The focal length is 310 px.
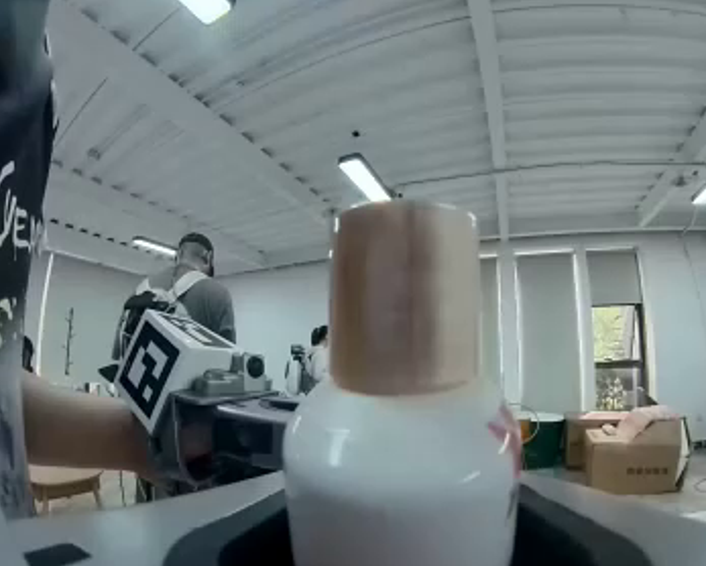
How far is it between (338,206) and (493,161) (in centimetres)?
207.5

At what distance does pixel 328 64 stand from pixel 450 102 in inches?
37.81

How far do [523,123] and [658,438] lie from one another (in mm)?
2993

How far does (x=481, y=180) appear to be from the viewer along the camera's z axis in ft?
10.525

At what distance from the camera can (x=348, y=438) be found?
7.0 centimetres

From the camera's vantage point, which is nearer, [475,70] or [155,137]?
[475,70]

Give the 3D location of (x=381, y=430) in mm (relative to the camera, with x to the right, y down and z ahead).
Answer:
(6, 35, 68)

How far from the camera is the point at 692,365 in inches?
96.35

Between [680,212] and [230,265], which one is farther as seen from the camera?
[230,265]

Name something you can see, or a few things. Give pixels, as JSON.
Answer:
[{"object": "bottle", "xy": [403, 505]}]

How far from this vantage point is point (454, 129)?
8.278ft

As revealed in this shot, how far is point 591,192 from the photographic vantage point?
3005mm

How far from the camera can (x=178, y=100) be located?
2211 millimetres

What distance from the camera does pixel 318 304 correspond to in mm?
5312

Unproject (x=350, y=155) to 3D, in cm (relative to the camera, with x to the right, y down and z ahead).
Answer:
(-3.4, -103.7, 249.9)

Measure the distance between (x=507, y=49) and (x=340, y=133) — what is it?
1.530m

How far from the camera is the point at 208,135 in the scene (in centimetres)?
250.3

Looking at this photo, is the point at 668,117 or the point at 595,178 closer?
the point at 668,117
